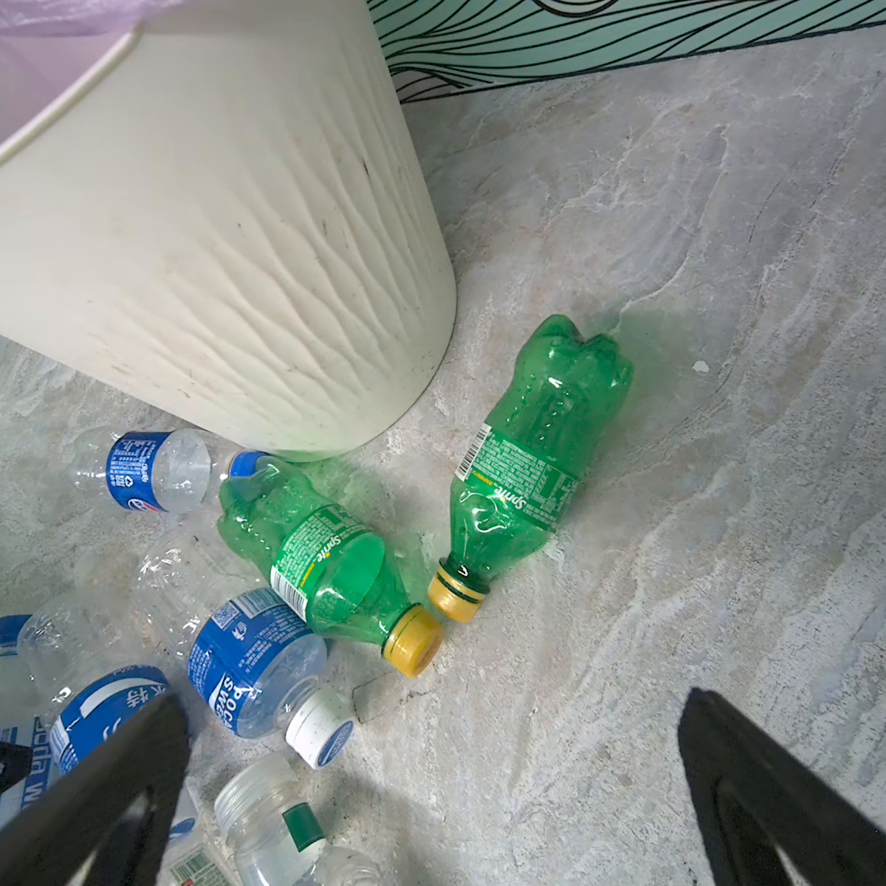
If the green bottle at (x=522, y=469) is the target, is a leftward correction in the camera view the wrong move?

yes

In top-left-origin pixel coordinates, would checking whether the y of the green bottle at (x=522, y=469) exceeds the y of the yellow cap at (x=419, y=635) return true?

no

